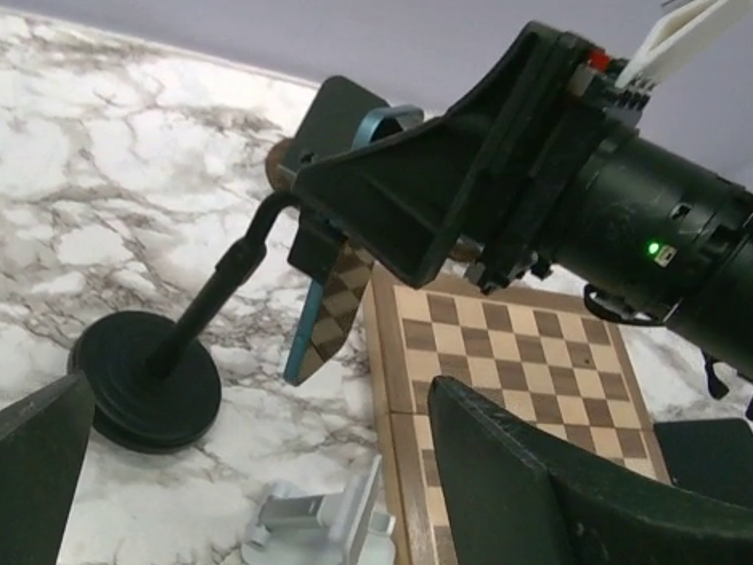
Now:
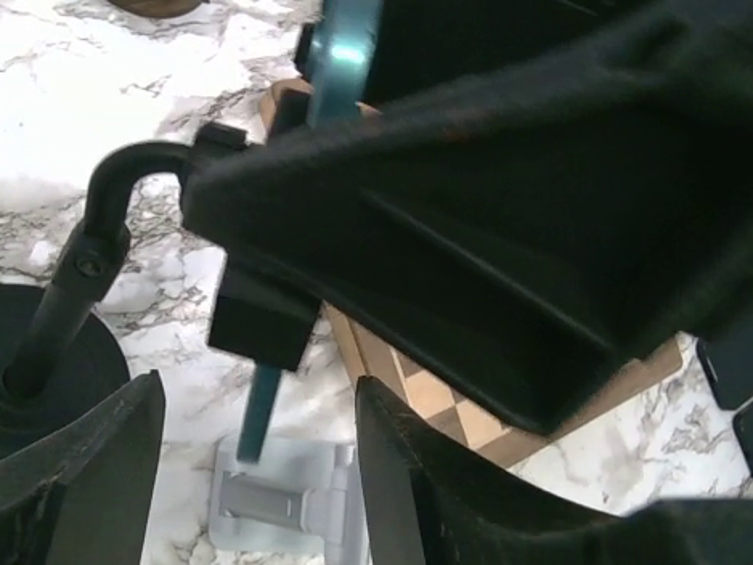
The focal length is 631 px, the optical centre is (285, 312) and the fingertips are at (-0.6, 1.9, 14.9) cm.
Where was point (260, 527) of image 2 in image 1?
[285, 556]
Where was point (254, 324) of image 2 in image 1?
[313, 249]
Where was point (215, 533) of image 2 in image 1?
[246, 549]
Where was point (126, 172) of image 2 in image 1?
[274, 203]
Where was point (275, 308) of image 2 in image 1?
[320, 238]
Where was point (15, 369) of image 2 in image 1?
[154, 358]
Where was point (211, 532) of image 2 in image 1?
[243, 548]
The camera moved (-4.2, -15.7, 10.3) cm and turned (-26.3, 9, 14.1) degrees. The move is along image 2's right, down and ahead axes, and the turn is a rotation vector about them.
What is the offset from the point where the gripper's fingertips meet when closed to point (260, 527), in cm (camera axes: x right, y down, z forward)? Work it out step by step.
In image 1: (285, 556)
Lens distortion: small
Corrected for the turn = (285, 556) rotated by (26.3, -9, -14.1) degrees = (209, 263)
Parallax in y = 263 - 527 = -264 px
Pixels from centre = 263 - 312 = -49 px
Depth = (focal length * move down - pixels from centre * move ahead) / parallax = (631 * (-15.7) - (-49) * 10.3) / (-264) = (-9906.7 - (-504.7)) / (-264) = -9402 / (-264) = 35.6 cm
Right of the camera = (x - centre x) * depth / focal length = (260 - 285) * 35.6 / 631 = -1.4 cm
Down from the camera = (y - centre y) * depth / focal length = (527 - 312) * 35.6 / 631 = 12.1 cm
From the fingertips = (right, down, depth) - fingertips = (-1.4, 12.1, 35.6) - (-0.6, 1.9, 14.9) = (-0.8, 10.2, 20.7) cm
Would the fingertips close on that exact spot? no
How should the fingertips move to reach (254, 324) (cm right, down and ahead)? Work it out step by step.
In image 1: (313, 249)
Lens distortion: small
Corrected for the turn = (313, 249) rotated by (26.3, -9, -14.1) degrees = (149, -74)
Parallax in y = -74 - 324 = -398 px
Pixels from centre = -74 - 312 = -386 px
Depth = (focal length * move down - pixels from centre * move ahead) / parallax = (631 * (-15.7) - (-386) * 10.3) / (-398) = (-9906.7 - (-3975.8)) / (-398) = -5930.9 / (-398) = 14.9 cm
Right of the camera = (x - centre x) * depth / focal length = (254 - 285) * 14.9 / 631 = -0.7 cm
Down from the camera = (y - centre y) * depth / focal length = (324 - 312) * 14.9 / 631 = 0.3 cm
From the fingertips = (right, down, depth) - fingertips = (-0.7, 0.3, 14.9) - (-0.6, 1.9, 14.9) = (-0.1, -1.6, 0.0) cm
Would the fingertips close on that exact spot? maybe
